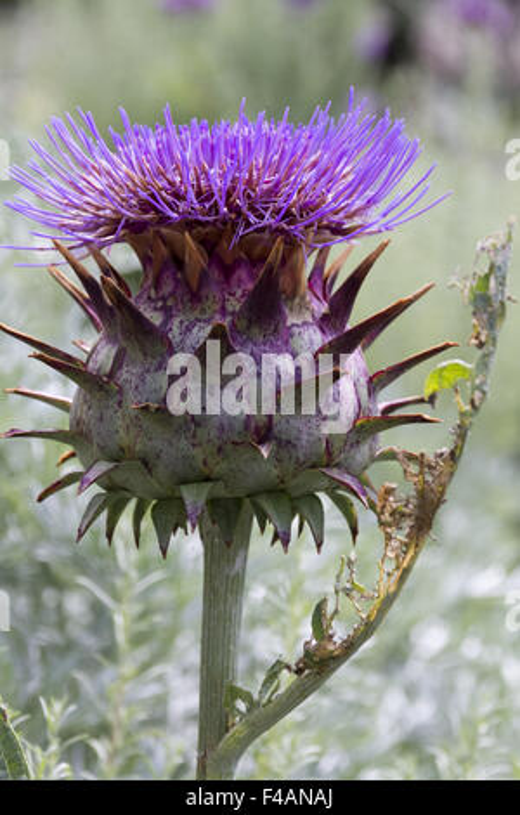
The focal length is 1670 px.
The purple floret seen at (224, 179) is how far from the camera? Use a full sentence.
Looking through the camera, the purple floret seen at (224, 179) is about 31.2 cm away.

